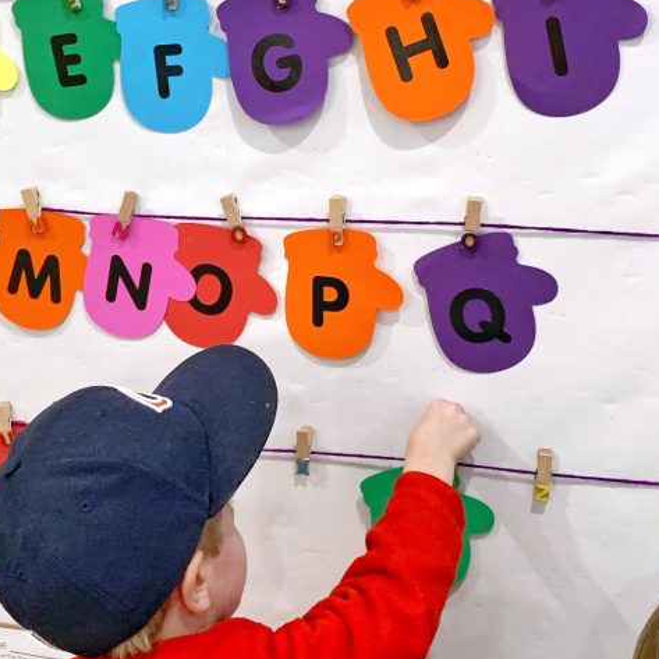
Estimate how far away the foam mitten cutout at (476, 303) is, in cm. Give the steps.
Opposite edges: (460, 240), (502, 372)
True size ≈ 12.8 cm
Apparent size = sqrt((502 - 460)^2 + (372 - 240)^2) = 139 px
Focal length ≈ 1080 px
Depth = focal length * true size / apparent size = 1080 * 12.8 / 139 = 99.5 cm
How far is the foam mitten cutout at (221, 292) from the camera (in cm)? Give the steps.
Opposite edges: (205, 224), (205, 348)
True size ≈ 12.2 cm
Apparent size = 348 - 224 = 124 px
Depth = focal length * true size / apparent size = 1080 * 12.2 / 124 = 106.3 cm
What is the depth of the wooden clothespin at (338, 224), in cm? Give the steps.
Opposite edges: (337, 195), (336, 246)
True size ≈ 4.8 cm
Apparent size = sqrt((337 - 336)^2 + (246 - 195)^2) = 51 px
Depth = focal length * true size / apparent size = 1080 * 4.8 / 51 = 101.6 cm
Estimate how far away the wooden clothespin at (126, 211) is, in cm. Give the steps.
Opposite edges: (133, 191), (118, 237)
True size ≈ 4.8 cm
Apparent size = sqrt((133 - 118)^2 + (237 - 191)^2) = 48 px
Depth = focal length * true size / apparent size = 1080 * 4.8 / 48 = 108.0 cm
